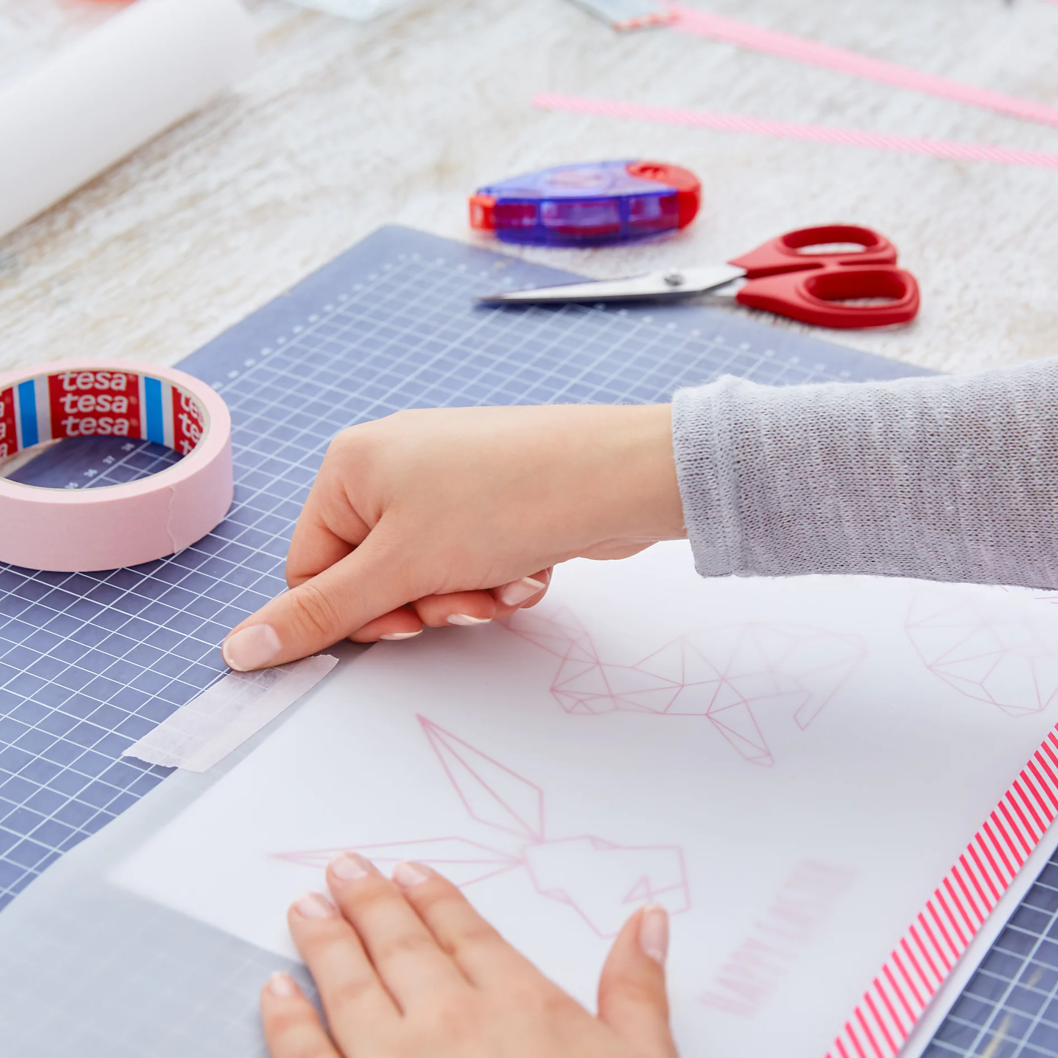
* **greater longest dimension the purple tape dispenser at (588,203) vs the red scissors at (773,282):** The red scissors
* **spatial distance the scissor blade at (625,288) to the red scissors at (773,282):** 0.053 meters
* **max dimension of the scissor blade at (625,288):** 0.096 meters
